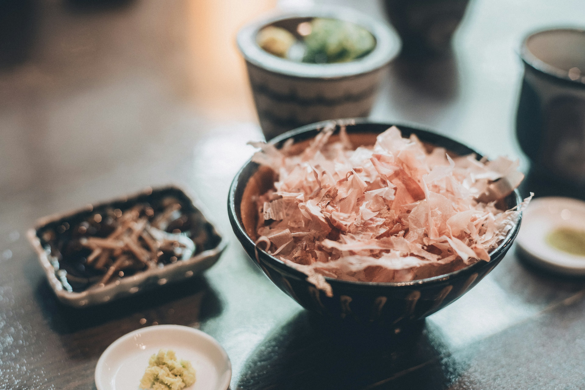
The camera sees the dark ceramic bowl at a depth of 28.3 cm.
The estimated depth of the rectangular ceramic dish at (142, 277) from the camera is 34.9 cm.
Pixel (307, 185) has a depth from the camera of 33.7 cm.
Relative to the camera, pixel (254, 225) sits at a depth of 33.7 cm.
